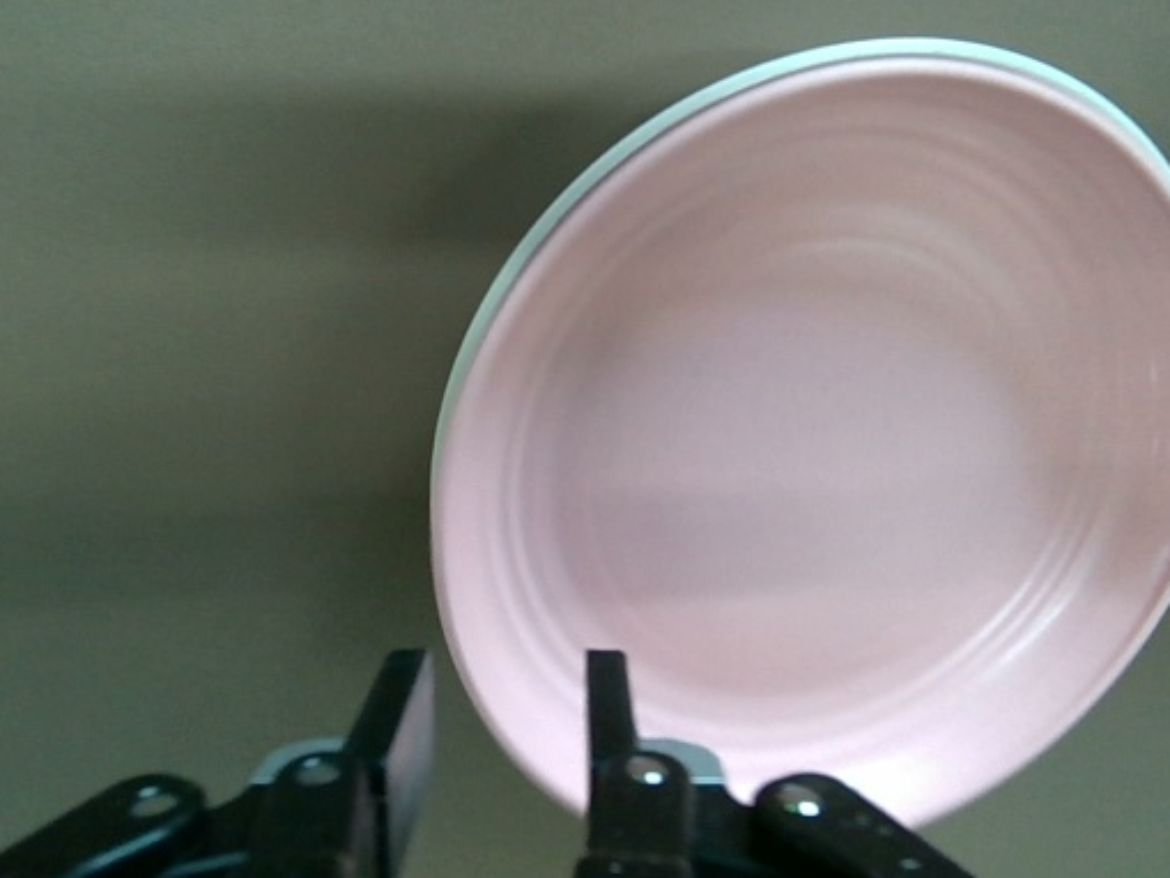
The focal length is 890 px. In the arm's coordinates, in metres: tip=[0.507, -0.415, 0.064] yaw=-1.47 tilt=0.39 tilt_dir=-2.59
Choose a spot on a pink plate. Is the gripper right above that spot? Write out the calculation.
Pink plate: pixel (853, 447)
Spot straight below the gripper: (478, 550)
Error right in the picture ≈ 0.099 m
Error up in the picture ≈ 0.007 m
Picture right, in the arm's axes = (cos(yaw), sin(yaw)) = (cos(-1.47), sin(-1.47)) = (0.101, -0.995)
Picture up, in the arm's axes = (-sin(yaw), cos(yaw)) = (0.995, 0.101)
Move = error right × picture right + error up × picture up = 0.099 × (0.101, -0.995) + 0.007 × (0.995, 0.101) = (0.017, -0.098) m
New position = tip + move = (0.507, -0.415) + (0.017, -0.098) = (0.524, -0.513) m
Distance to move = √(0.017² + (-0.098)²) = 0.099 m
Lined up (within 0.02 m)? 0.099 ≥ 0.02, so no
